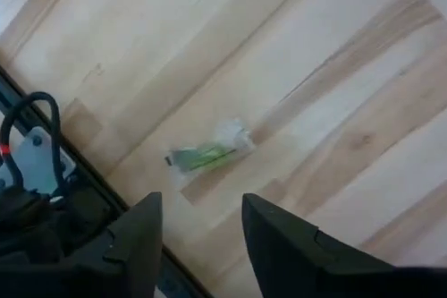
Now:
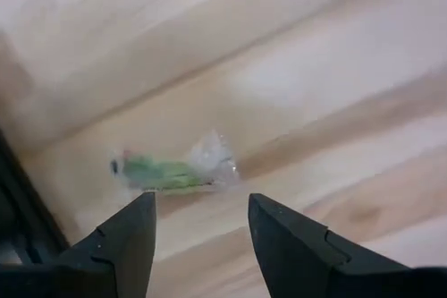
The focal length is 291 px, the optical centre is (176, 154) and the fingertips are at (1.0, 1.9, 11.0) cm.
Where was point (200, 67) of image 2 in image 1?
[208, 74]
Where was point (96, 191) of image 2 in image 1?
[160, 182]
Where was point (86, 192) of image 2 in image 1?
[154, 185]
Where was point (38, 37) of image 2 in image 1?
[97, 94]
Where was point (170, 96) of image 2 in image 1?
[190, 100]
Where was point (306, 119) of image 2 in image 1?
[290, 86]
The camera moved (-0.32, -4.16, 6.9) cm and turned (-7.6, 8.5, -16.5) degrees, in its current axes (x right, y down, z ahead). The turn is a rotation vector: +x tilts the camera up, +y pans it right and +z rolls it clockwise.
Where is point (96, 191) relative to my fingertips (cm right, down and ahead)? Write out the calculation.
Same point in image 1: (160, 182)
Lens distortion: small
With the camera's turn undone = (160, 182) rotated by (7.6, -8.5, 16.5) degrees = (115, 132)
Shift in y = 132 - 191 = -59 px
Pixels from centre = 132 - 154 = -22 px
Depth = (focal length * move down - pixels from centre * move ahead) / shift = (291 * (-4.16) - (-22) * 6.9) / (-59) = (-1210.56 - (-151.8)) / (-59) = -1058.76 / (-59) = 17.9 cm
Right of the camera = (x - centre x) * depth / focal length = (96 - 176) * 17.9 / 291 = -4.9 cm
Down from the camera = (y - centre y) * depth / focal length = (191 - 154) * 17.9 / 291 = 2.3 cm
From the fingertips = (right, down, depth) - fingertips = (-4.9, 2.3, 17.9) - (1.0, 1.9, 11.0) = (-5.9, 0.4, 6.9) cm
Between the fingers? no
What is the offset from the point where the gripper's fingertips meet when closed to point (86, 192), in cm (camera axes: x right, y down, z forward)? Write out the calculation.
Same point in image 1: (154, 185)
Lens distortion: small
With the camera's turn undone = (154, 185) rotated by (7.6, -8.5, 16.5) degrees = (108, 133)
Shift in y = 133 - 192 = -59 px
Pixels from centre = 133 - 154 = -21 px
Depth = (focal length * move down - pixels from centre * move ahead) / shift = (291 * (-4.16) - (-21) * 6.9) / (-59) = (-1210.56 - (-144.9)) / (-59) = -1065.66 / (-59) = 18.1 cm
Right of the camera = (x - centre x) * depth / focal length = (86 - 176) * 18.1 / 291 = -5.6 cm
Down from the camera = (y - centre y) * depth / focal length = (192 - 154) * 18.1 / 291 = 2.4 cm
From the fingertips = (right, down, depth) - fingertips = (-5.6, 2.4, 18.1) - (1.0, 1.9, 11.0) = (-6.6, 0.5, 7.1) cm
Between the fingers? no
